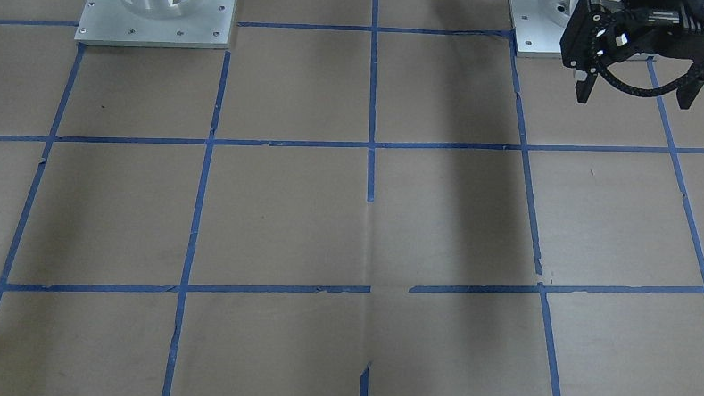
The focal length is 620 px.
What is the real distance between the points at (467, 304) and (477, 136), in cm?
28.4
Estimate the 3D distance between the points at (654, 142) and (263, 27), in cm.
68.6
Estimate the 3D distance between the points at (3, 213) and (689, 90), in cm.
89.8
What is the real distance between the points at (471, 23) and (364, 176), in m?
0.363
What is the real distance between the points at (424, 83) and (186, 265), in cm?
47.1
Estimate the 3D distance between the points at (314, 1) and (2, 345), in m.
0.717
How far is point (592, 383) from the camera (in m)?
0.802
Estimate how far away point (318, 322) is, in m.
0.826
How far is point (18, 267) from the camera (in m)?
0.839
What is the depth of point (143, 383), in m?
0.776
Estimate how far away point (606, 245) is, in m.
0.902
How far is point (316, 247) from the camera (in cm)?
87.5
